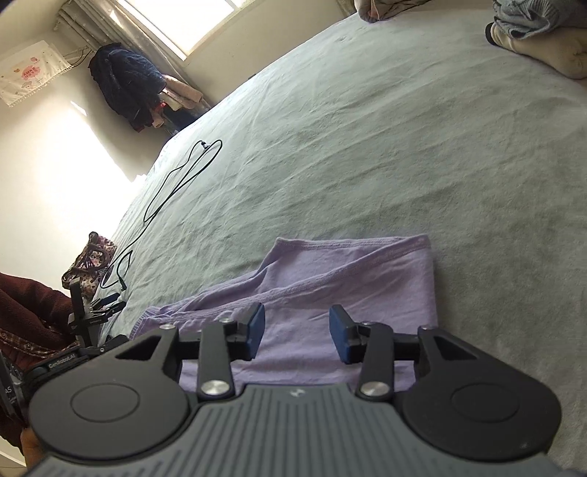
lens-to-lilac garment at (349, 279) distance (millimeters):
175
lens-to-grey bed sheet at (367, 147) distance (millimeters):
286
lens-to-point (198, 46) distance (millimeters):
1889
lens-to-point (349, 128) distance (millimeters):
333
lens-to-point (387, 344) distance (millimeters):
80
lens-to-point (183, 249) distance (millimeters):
446
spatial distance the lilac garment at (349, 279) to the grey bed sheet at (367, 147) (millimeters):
177
